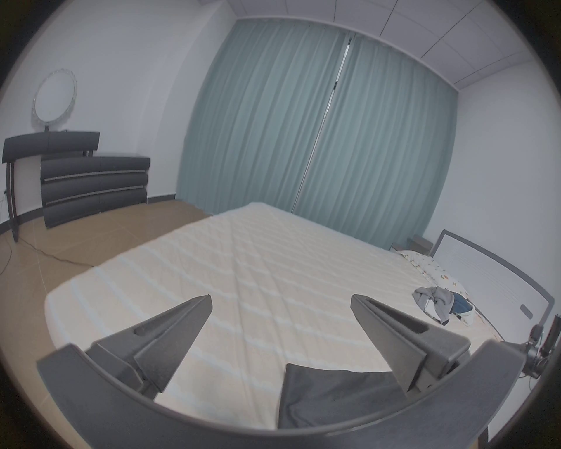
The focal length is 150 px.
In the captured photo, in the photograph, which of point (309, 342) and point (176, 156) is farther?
point (176, 156)

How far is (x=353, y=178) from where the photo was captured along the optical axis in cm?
148.3

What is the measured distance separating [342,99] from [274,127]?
0.803 m

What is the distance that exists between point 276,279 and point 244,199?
56.04 inches

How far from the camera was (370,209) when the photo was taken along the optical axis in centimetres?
153.5

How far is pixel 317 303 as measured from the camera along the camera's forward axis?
1.340 feet

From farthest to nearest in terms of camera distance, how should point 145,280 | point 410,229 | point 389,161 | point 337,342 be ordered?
1. point 410,229
2. point 389,161
3. point 337,342
4. point 145,280

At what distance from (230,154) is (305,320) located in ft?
5.867

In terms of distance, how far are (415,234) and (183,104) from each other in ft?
10.789

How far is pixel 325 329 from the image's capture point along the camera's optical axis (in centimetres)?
32.6

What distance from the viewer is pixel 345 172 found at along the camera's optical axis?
148.0cm

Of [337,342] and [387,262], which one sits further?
[387,262]

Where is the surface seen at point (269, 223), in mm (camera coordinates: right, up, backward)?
(-62, 10, -946)

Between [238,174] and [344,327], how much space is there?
1.714 metres

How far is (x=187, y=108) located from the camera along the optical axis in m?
1.424

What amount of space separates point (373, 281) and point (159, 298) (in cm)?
80.6

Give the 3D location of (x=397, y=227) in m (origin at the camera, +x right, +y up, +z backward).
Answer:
(1.403, -0.036, -1.532)

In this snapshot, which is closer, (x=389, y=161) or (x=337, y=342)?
(x=337, y=342)

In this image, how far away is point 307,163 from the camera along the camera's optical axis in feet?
5.001

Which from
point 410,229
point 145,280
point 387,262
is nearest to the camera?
point 145,280

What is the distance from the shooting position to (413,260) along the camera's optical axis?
3.660 feet

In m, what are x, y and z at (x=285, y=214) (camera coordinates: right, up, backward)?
(0.049, 0.085, -1.282)

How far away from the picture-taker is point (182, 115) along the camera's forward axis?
1.414m
